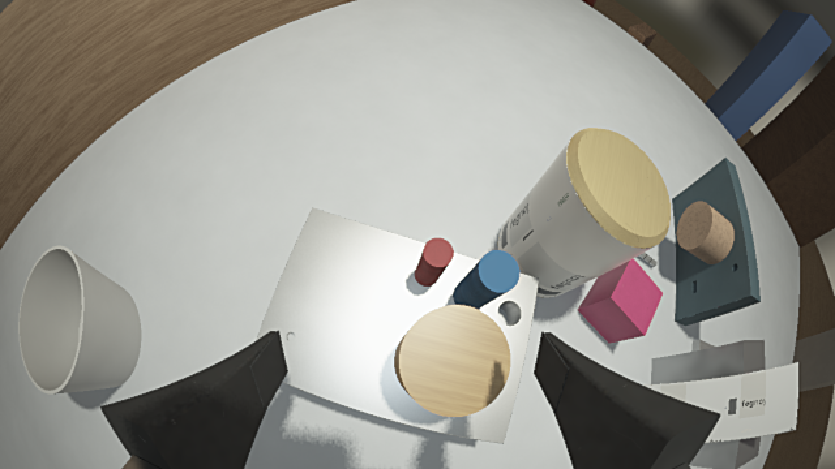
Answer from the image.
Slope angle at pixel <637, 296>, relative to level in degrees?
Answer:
0 deg
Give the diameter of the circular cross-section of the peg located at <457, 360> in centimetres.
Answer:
5 centimetres
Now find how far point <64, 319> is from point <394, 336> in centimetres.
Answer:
29 centimetres
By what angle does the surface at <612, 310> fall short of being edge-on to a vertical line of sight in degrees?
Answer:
1 deg
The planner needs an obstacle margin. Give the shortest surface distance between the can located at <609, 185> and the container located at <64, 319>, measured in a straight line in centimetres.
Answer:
28 centimetres
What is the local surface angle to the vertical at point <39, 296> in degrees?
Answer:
6 deg
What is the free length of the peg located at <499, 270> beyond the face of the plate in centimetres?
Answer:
5 centimetres
